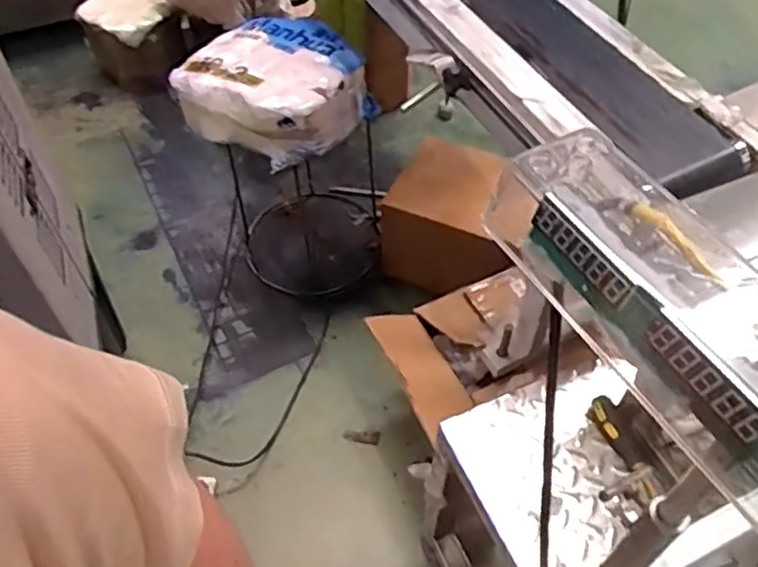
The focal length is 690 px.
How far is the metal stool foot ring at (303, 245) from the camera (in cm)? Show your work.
Endpoints: (246, 245), (377, 245)
True size ≈ 34.4 cm
Apparent size = 377 - 246 = 131 px
Distance = focal length × true size / apparent size = 690 × 34.4 / 131 = 181.2 cm
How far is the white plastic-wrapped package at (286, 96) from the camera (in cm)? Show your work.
Endpoints: (194, 132), (353, 49)
True size ≈ 37.6 cm
Apparent size = √((353 - 194)² + (132 - 49)²) = 179 px
Distance = focal length × true size / apparent size = 690 × 37.6 / 179 = 144.9 cm
